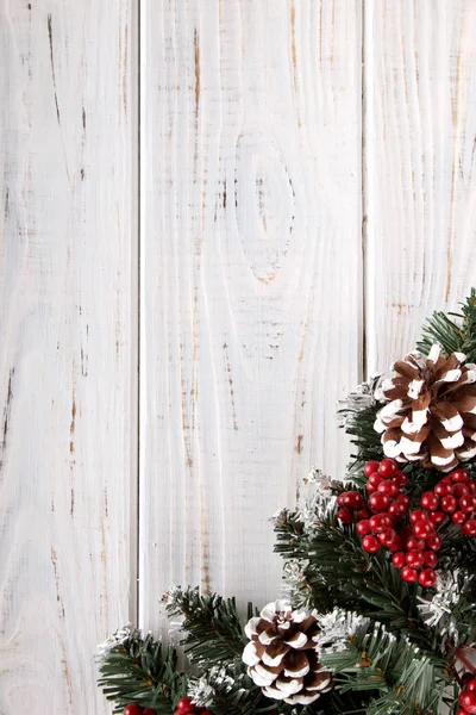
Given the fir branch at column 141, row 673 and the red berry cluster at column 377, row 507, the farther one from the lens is the fir branch.
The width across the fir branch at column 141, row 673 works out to 4.8 centimetres.
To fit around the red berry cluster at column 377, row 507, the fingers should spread 4.3 centimetres.
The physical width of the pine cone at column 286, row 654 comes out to 3.4 centimetres.
